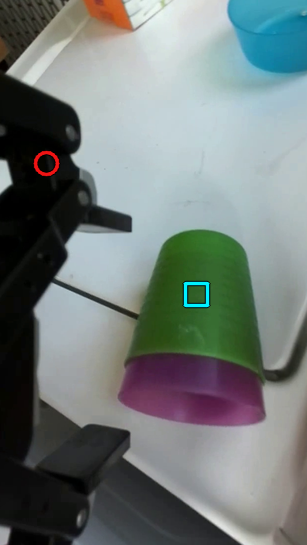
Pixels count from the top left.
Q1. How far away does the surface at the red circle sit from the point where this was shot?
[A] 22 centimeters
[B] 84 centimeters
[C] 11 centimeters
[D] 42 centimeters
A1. C

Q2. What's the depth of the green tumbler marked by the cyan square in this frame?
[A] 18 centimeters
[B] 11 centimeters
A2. A

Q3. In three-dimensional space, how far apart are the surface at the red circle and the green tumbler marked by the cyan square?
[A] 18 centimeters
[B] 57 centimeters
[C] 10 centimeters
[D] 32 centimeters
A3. C

